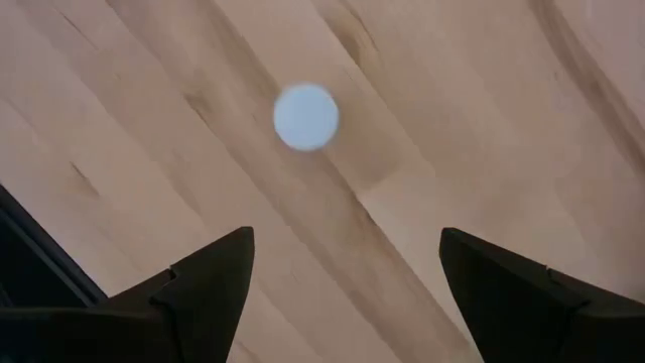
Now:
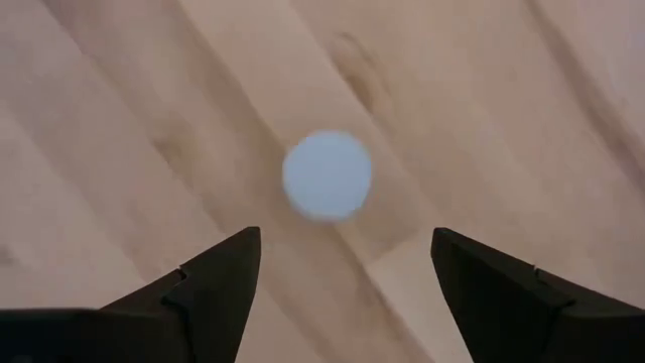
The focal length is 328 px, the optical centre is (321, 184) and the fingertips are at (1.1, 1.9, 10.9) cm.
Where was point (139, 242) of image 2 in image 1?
[181, 177]
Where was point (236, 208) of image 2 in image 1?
[249, 146]
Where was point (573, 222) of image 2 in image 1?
[547, 159]
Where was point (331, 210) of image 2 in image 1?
[307, 142]
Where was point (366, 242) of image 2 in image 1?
[357, 175]
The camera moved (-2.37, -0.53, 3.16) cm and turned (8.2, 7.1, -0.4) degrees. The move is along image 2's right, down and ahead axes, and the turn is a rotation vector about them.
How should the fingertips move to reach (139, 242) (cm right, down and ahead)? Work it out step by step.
In image 1: (181, 177)
Lens distortion: small
Corrected for the turn = (181, 177) rotated by (-8.2, -7.1, 0.4) degrees = (129, 224)
Shift in y = 224 − 242 = -18 px
Pixels from centre = 224 − 184 = 40 px
Depth = (focal length × move down − pixels from centre × move ahead) ÷ shift = (328 × (-0.53) − 40 × 3.16) ÷ (-18) = (-173.84 − 126.4) ÷ (-18) = -300.24 ÷ (-18) = 16.7 cm
Right of the camera = (x − centre x) × depth ÷ focal length = (139 − 321) × 16.7 ÷ 328 = -9.3 cm
Down from the camera = (y − centre y) × depth ÷ focal length = (242 − 184) × 16.7 ÷ 328 = 3.0 cm
Offset = (right, down, depth) − fingertips = (-9.3, 3.0, 16.7) − (1.1, 1.9, 10.9) = (-10.4, 1.1, 5.8) cm
Is that point where the fingertips would close? no
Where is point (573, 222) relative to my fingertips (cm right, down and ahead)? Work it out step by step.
In image 1: (547, 159)
Lens distortion: small
Corrected for the turn = (547, 159) rotated by (-8.2, -7.1, 0.4) degrees = (491, 208)
Shift in x = 491 − 573 = -82 px
Pixels from centre = 491 − 321 = 170 px
Depth = (focal length × move right − pixels from centre × move ahead) ÷ shift = (328 × (-2.37) − 170 × 3.16) ÷ (-82) = (-777.36 − 537.2) ÷ (-82) = -1314.56 ÷ (-82) = 16.0 cm
Right of the camera ≈ 12.5 cm
Down from the camera ≈ 1.9 cm
Offset = (right, down, depth) − fingertips = (12.5, 1.9, 16.0) − (1.1, 1.9, 10.9) = (11.4, 0.0, 5.1) cm
Is that point where the fingertips would close? no
